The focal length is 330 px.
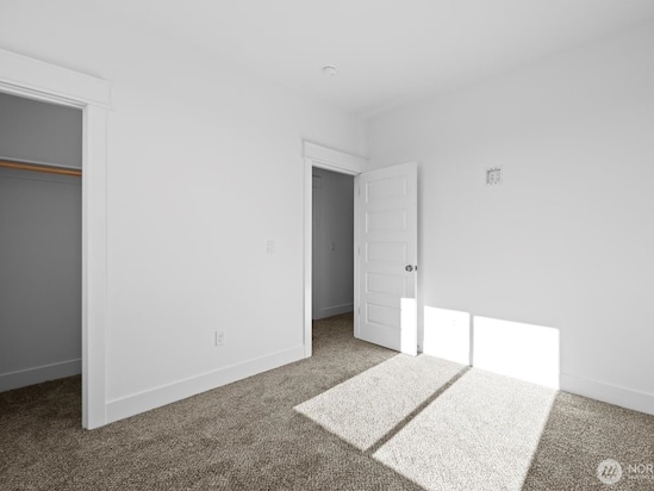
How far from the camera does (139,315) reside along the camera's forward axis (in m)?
2.46

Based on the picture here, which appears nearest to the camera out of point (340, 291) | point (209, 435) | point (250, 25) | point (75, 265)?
point (209, 435)

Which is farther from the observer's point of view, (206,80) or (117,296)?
(206,80)

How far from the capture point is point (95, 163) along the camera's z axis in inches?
89.1

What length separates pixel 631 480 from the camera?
5.33ft

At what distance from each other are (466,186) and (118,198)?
3027mm

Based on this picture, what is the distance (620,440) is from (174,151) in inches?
143

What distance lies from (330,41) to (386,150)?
1.61 m

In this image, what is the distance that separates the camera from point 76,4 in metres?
2.24

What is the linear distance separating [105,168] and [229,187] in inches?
36.1

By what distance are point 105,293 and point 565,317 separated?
352 cm

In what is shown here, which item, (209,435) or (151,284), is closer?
(209,435)

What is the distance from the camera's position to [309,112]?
362 cm

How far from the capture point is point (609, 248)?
8.01 ft

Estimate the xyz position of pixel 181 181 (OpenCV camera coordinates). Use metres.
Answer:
(-1.15, -0.50, 2.67)

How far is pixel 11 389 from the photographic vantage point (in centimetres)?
281

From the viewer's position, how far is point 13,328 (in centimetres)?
286

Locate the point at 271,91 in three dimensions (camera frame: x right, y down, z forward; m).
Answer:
(-0.55, -1.52, 3.29)

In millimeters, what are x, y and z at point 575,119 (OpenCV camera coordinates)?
(2037, -1026, 2611)

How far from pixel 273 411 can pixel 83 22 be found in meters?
2.95

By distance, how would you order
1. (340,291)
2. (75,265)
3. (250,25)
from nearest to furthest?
(250,25)
(75,265)
(340,291)

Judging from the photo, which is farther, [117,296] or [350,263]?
[350,263]

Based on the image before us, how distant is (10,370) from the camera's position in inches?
111
